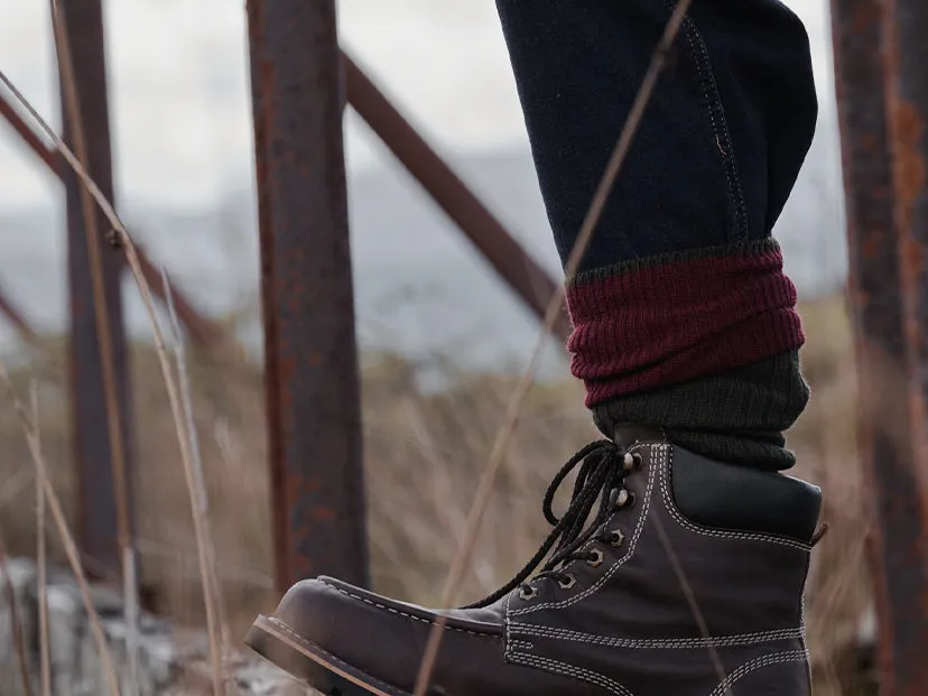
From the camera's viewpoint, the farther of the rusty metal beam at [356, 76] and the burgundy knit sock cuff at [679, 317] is the rusty metal beam.
